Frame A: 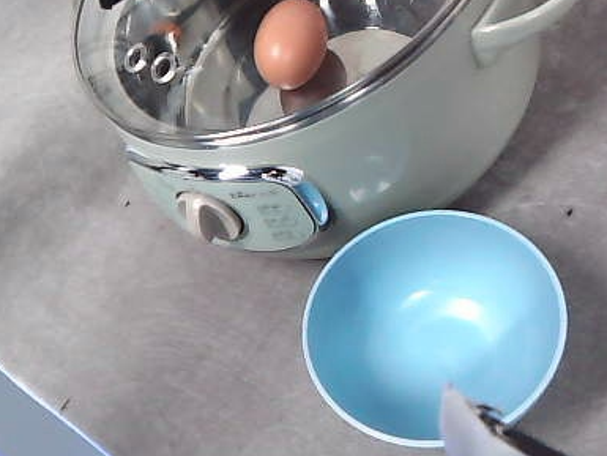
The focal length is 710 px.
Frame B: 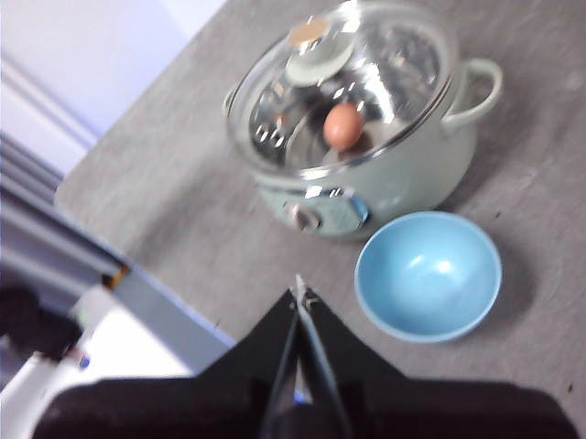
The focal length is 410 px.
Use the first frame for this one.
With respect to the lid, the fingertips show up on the right side of the frame.
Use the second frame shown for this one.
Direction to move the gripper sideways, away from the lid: left.
